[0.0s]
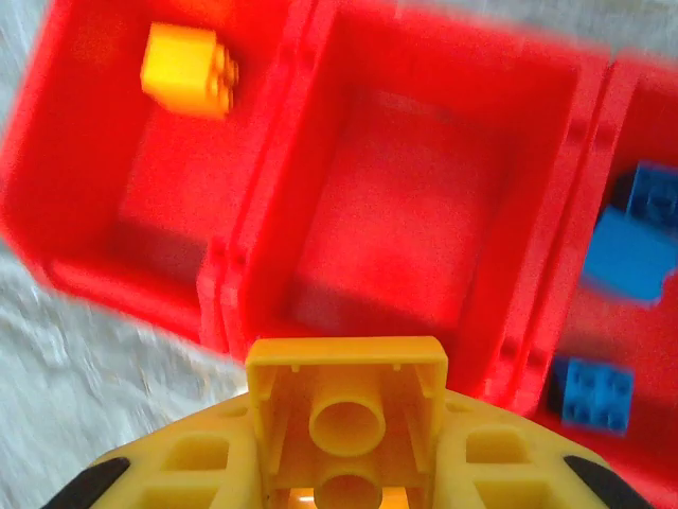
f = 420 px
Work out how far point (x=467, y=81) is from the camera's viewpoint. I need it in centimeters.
19.2
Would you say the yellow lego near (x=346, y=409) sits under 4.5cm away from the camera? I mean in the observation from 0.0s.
No.
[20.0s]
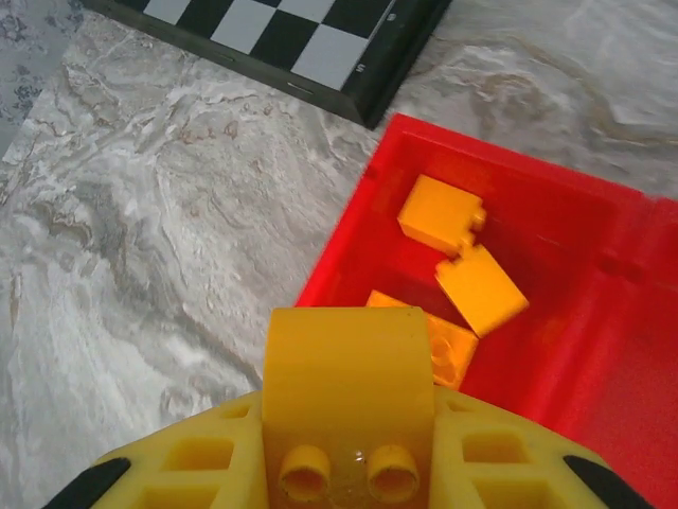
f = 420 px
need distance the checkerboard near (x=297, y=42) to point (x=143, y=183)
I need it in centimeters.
17.6
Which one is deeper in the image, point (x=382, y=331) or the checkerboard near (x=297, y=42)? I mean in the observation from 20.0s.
checkerboard near (x=297, y=42)
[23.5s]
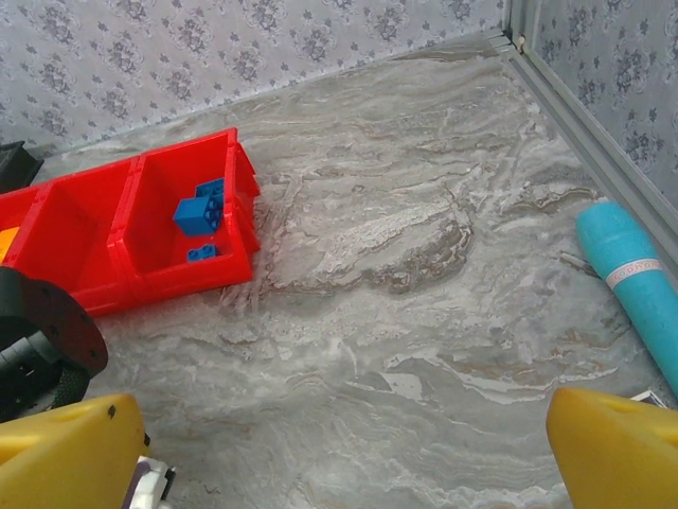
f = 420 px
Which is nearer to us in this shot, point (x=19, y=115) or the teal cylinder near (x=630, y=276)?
teal cylinder near (x=630, y=276)
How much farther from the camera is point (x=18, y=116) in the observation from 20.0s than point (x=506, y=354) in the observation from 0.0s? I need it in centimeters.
26.9
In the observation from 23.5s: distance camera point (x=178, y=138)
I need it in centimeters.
63.6
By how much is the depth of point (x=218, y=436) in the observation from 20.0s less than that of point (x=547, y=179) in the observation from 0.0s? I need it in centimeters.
9.3
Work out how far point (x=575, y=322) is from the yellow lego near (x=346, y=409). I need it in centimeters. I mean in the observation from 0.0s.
20.2
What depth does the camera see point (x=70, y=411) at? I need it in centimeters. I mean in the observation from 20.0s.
32.3
